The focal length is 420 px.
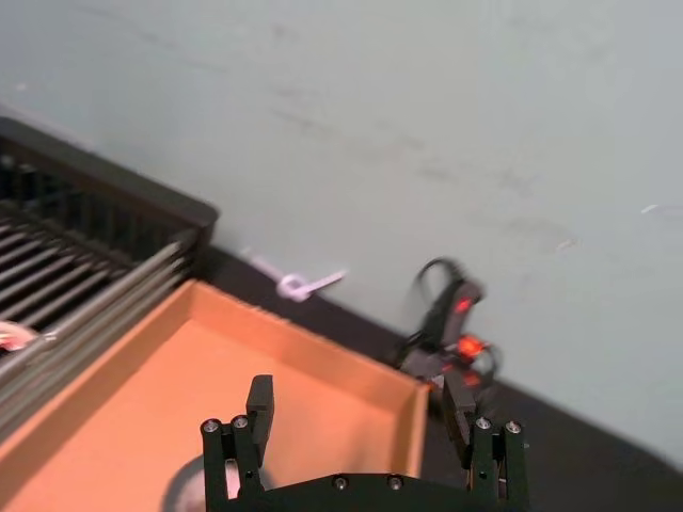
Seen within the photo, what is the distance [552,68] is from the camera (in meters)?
0.289

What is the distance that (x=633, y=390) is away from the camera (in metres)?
0.376

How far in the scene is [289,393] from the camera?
0.319m

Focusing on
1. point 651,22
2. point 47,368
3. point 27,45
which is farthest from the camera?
point 27,45

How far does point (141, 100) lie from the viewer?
15.79 inches

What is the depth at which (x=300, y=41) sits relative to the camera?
13.06 inches

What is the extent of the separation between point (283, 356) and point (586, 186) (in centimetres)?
26.8

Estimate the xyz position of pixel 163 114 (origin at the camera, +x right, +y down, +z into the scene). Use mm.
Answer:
(-173, -142, 400)

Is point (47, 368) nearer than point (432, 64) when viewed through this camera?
Yes

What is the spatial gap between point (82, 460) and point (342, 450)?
0.159m

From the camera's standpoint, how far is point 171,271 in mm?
302

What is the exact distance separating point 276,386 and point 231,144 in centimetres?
22.4

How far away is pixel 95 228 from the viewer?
362mm

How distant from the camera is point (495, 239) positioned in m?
0.354

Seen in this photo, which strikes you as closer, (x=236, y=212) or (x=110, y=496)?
(x=110, y=496)

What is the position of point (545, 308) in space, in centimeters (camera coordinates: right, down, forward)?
(17.7, 4.1, 36.7)

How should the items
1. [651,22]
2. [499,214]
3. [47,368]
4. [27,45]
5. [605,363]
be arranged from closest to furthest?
[47,368]
[651,22]
[499,214]
[605,363]
[27,45]

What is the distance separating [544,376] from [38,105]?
58.7 cm

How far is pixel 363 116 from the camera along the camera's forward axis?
0.342 m

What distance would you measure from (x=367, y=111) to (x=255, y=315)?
0.186 m

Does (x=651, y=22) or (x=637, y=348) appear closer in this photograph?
(x=651, y=22)

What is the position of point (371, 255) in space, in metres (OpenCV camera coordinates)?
(0.026, -0.006, 0.397)

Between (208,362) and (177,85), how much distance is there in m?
0.251
